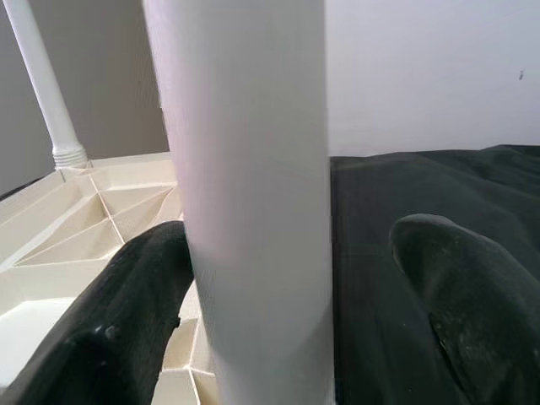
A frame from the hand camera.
Q: How far away does the spot at pixel (x=454, y=353) sit from the point where this was shot?
A: Relative to the camera, the spot at pixel (x=454, y=353) sits at a depth of 2.7 inches.
Q: Checking: how far is the spot at pixel (x=279, y=36) from my camera right now?
A: The spot at pixel (x=279, y=36) sits 2.5 inches from the camera.
Q: Is the spot at pixel (x=168, y=79) at a shallower depth than the spot at pixel (x=502, y=163)? Reply YES or NO.
A: YES
